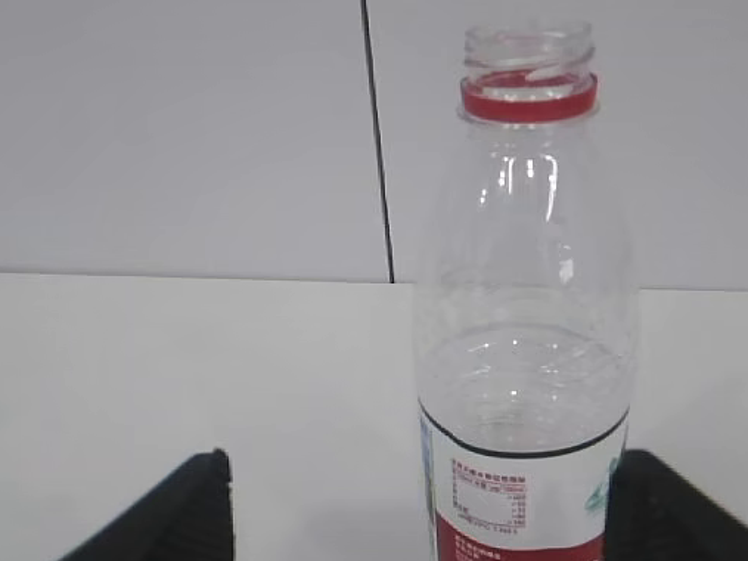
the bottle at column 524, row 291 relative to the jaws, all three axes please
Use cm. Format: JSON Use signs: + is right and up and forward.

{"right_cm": 2.8, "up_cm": 0.8, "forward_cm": 6.6}

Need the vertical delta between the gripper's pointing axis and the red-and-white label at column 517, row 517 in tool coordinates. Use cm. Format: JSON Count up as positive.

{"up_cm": -5.9}

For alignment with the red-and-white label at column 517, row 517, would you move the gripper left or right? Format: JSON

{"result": "right"}

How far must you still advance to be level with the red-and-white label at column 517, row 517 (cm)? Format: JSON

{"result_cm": 6.2}

